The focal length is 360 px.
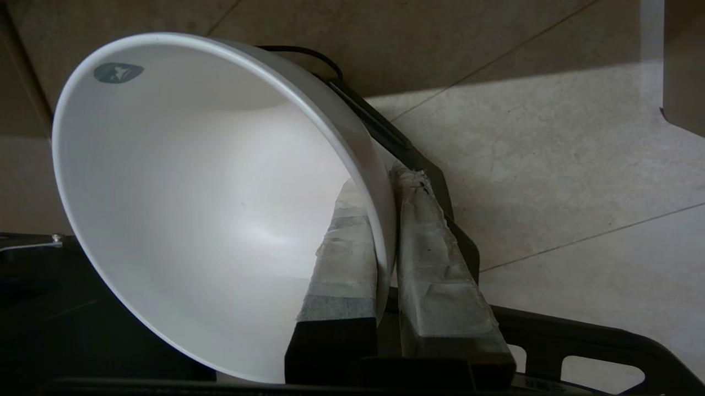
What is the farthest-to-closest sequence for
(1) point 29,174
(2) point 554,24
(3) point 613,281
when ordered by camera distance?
(1) point 29,174 → (3) point 613,281 → (2) point 554,24

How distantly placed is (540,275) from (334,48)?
1.799 ft

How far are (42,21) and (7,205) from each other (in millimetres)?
656

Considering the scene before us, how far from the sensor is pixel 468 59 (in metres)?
0.55

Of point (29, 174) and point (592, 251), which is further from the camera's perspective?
point (29, 174)

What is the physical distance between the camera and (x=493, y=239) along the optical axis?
63.9 centimetres

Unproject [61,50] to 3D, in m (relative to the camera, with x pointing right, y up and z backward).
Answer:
(-0.704, 0.357, -0.838)

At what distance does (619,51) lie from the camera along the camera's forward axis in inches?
18.83

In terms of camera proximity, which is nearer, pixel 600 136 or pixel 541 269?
pixel 600 136

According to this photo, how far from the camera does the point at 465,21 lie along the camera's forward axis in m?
0.53

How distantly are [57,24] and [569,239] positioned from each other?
1176 mm

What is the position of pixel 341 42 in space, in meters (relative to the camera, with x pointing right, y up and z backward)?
(-0.024, 0.271, -0.607)

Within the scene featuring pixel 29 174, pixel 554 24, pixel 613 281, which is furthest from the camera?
pixel 29 174

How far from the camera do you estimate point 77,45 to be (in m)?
0.81

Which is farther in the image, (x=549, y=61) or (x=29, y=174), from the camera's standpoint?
(x=29, y=174)

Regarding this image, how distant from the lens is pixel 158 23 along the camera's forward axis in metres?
0.72

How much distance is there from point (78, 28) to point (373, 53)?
0.70m

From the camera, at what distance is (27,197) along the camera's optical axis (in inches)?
42.09

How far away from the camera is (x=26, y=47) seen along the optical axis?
0.87m

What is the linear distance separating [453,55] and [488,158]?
17.6 cm

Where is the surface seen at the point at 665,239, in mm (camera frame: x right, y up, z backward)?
(485, -63, -548)

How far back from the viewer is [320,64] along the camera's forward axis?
630mm

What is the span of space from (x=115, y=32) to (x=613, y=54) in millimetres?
939
